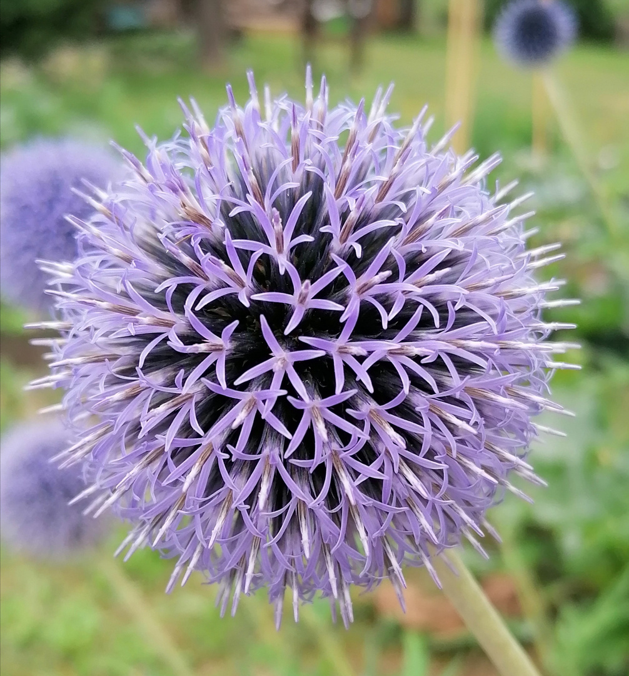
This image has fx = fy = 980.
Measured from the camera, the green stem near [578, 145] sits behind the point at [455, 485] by 0.203 metres.
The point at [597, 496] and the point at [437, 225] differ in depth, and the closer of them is the point at [437, 225].
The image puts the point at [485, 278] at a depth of 0.296 metres.
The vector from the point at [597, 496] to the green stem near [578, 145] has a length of 0.185 metres.
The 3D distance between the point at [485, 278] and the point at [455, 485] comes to 0.063 metres.
